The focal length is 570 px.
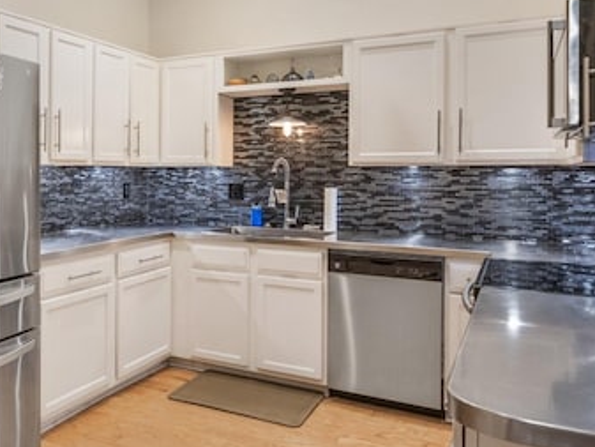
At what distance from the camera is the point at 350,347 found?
11.3 ft

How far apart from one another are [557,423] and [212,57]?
3448 millimetres

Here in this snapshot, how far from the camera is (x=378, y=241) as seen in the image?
340 centimetres

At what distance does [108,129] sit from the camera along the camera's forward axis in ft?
11.6

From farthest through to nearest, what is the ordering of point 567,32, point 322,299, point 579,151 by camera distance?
point 322,299
point 579,151
point 567,32

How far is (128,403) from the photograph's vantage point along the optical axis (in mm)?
3247

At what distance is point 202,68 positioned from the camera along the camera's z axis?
3.95 metres

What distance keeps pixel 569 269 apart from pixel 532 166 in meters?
1.40

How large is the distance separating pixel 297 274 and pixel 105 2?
94.6 inches

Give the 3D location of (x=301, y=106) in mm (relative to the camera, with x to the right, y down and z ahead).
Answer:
(14, -830, 4072)

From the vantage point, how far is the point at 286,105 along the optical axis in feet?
13.5

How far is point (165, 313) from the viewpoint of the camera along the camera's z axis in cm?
372

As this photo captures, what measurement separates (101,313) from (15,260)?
2.86 ft

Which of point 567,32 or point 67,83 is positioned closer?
point 567,32

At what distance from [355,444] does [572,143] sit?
1810mm

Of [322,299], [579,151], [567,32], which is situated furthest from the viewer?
[322,299]

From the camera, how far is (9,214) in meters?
2.26

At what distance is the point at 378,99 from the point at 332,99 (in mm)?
490

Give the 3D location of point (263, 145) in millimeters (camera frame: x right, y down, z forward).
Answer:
(-255, -571, 4177)

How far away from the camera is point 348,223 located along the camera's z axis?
158 inches

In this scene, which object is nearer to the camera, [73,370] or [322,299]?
[73,370]

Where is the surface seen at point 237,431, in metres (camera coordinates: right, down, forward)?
(-0.32, 1.06, 3.00)
